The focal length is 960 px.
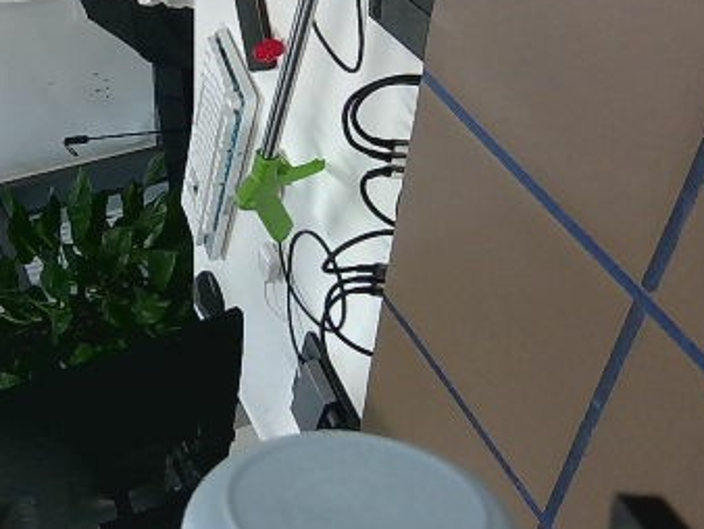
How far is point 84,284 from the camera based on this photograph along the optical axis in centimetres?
285.6

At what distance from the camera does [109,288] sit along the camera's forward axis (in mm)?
2843

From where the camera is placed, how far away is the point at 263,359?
1.468m

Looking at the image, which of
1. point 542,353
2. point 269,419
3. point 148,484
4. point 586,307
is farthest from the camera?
point 269,419

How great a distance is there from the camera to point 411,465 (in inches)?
6.89

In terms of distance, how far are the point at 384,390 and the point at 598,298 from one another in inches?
14.75

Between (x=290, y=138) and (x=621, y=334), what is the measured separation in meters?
0.620

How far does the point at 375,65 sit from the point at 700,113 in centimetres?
44.8

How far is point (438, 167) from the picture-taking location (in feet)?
2.372

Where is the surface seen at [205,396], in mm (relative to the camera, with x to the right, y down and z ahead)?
(-170, 152, 1121)

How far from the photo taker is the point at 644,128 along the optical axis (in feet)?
1.723

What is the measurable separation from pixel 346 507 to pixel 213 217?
1289mm

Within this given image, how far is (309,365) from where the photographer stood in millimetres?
1244

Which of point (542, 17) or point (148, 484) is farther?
point (148, 484)

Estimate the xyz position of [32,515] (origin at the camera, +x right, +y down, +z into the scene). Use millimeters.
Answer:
(-374, 294, 1129)

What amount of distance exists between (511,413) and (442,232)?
0.141 metres

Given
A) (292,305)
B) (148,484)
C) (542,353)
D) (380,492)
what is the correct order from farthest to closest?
(292,305) > (148,484) > (542,353) > (380,492)

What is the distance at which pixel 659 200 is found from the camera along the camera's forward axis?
533 mm

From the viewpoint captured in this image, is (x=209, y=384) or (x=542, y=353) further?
(x=209, y=384)

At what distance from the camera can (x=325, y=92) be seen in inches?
39.78

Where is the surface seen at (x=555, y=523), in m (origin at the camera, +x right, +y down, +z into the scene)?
(0.142, 0.183, 0.729)

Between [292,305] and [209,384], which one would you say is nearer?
[209,384]

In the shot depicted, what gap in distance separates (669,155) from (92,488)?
844 mm
